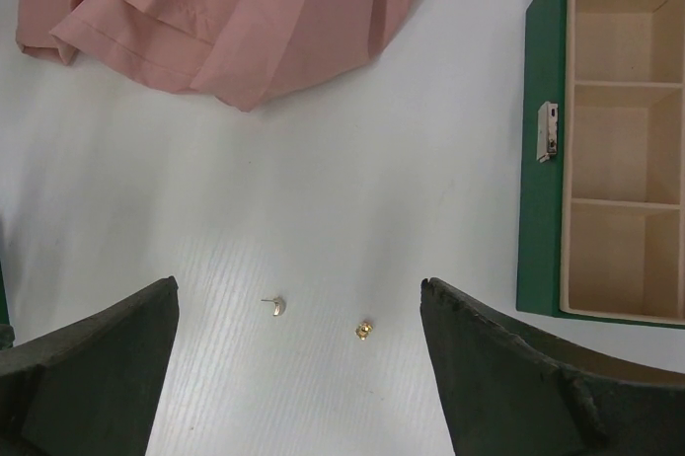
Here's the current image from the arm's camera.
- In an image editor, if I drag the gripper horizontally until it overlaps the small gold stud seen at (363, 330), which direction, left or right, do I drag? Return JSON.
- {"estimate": "right"}
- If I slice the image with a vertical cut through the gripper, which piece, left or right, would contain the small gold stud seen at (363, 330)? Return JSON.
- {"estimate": "right"}
